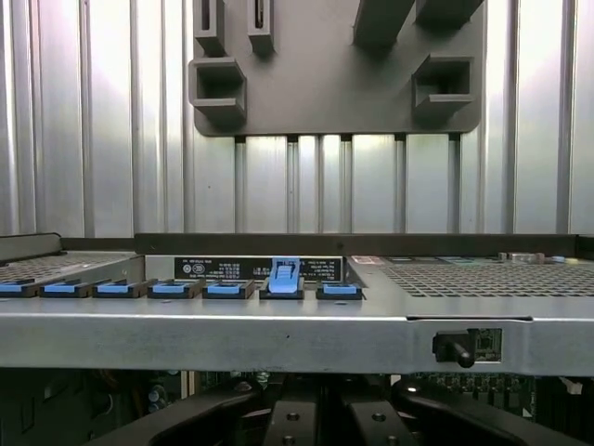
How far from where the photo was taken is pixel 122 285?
132 mm

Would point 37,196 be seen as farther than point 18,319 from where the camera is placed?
Yes

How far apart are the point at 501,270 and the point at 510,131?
12.8cm

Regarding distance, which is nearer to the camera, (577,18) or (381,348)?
(381,348)

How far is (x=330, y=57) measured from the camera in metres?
0.268

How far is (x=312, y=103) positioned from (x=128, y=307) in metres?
0.203

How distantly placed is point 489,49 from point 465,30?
0.077ft

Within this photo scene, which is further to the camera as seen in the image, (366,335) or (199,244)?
(199,244)

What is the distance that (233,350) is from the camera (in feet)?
0.354

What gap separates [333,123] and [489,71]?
4.78 inches

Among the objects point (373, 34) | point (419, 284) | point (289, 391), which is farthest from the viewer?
point (373, 34)

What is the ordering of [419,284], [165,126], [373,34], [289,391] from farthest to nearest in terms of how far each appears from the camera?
1. [165,126]
2. [373,34]
3. [419,284]
4. [289,391]

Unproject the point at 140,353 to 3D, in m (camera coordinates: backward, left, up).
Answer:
(-0.109, 0.047, -0.038)

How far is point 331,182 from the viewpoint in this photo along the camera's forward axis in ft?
0.903

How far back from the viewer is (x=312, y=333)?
4.20 inches

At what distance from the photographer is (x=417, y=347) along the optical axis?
106 millimetres

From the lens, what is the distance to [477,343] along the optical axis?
0.106 m

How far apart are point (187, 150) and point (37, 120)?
0.407 ft

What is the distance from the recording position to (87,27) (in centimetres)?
28.3

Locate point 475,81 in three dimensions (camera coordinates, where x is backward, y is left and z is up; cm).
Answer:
(-22.7, -11.3, 9.2)

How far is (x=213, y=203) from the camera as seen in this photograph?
28.0 centimetres

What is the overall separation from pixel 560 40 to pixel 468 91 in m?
0.104

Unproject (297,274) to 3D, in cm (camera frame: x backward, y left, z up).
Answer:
(-14.3, -0.1, -1.8)
